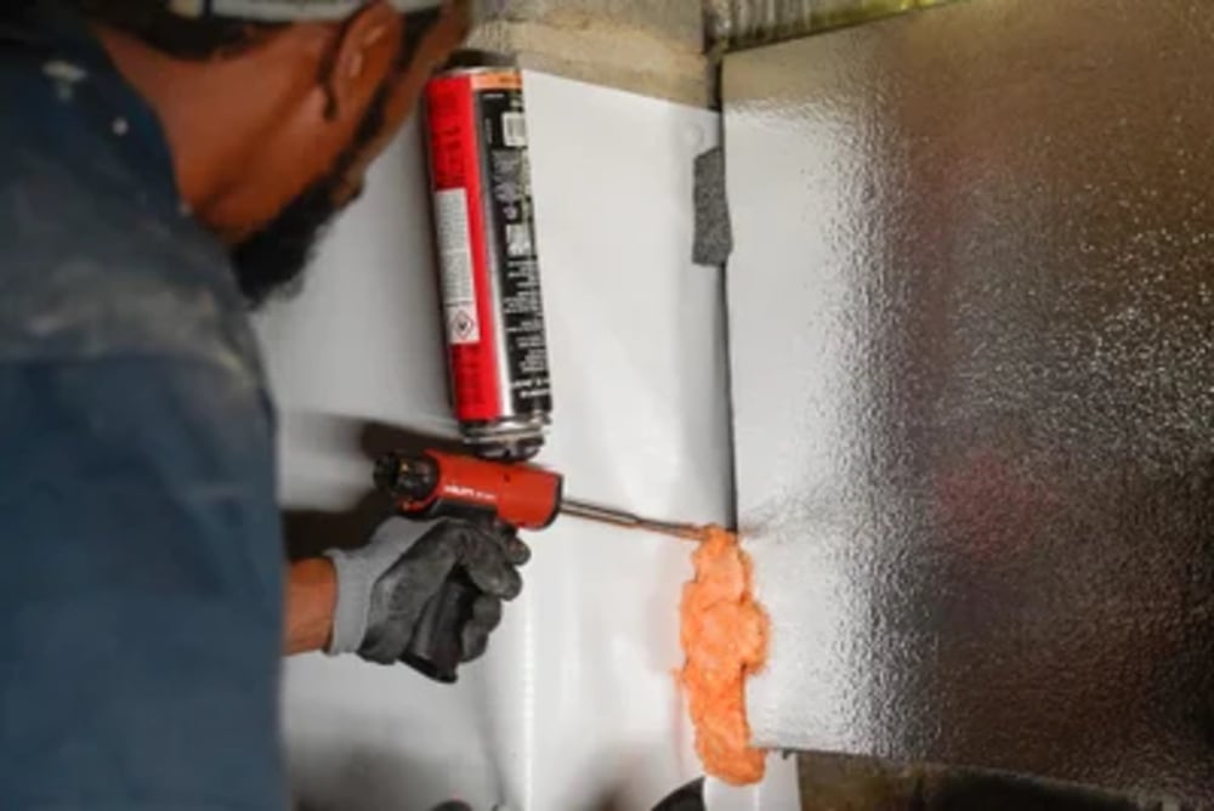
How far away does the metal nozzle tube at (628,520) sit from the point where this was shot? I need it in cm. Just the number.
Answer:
169.2
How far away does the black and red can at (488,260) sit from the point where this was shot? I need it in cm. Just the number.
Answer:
158.8
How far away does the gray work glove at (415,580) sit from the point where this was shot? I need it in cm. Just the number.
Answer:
157.9
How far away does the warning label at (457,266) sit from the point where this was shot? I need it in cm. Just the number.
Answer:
159.3
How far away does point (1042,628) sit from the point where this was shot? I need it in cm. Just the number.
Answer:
160.1
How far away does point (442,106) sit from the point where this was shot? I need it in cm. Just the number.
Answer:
158.7
